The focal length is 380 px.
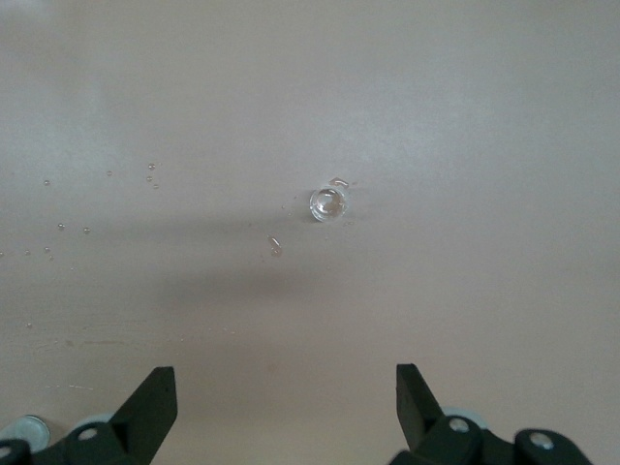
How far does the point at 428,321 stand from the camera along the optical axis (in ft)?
1.968

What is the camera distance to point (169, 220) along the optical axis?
59.0 cm

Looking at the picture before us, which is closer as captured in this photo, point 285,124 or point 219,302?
point 285,124

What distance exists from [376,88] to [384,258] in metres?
0.254

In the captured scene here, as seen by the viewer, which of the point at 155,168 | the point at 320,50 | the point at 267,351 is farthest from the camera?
the point at 267,351

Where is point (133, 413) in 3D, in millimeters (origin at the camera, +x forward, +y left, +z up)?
(115, 55, -55)

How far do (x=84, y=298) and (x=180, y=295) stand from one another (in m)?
0.163

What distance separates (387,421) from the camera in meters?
0.631

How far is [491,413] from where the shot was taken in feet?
2.038

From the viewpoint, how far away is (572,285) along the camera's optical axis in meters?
0.581

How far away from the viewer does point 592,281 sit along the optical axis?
1.899 ft

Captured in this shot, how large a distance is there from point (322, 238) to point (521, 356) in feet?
1.236

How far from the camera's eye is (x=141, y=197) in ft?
1.922

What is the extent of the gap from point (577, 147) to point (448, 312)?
0.312 meters

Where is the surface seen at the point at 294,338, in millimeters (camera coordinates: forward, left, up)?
(613, 28, -171)

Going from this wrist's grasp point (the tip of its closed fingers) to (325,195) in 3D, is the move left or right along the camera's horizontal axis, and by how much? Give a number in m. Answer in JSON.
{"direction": "right", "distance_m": 0.032}

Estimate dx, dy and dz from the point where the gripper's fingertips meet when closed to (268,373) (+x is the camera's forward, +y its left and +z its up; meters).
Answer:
(0.461, 0.062, -0.173)

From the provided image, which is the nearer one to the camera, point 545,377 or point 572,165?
point 572,165

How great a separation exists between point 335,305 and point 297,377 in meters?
0.140

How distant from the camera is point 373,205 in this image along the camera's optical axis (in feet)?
1.883

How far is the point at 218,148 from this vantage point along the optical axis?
22.42 inches

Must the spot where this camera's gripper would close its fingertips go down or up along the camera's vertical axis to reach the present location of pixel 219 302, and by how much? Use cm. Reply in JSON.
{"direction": "down", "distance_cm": 5.2}

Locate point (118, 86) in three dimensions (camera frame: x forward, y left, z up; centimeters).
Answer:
(56.0, 29.2, 22.2)

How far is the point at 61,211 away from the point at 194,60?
0.319 meters

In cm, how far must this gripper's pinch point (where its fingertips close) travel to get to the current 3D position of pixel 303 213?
42.6

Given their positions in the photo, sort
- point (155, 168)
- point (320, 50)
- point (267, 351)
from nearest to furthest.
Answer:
point (320, 50)
point (155, 168)
point (267, 351)
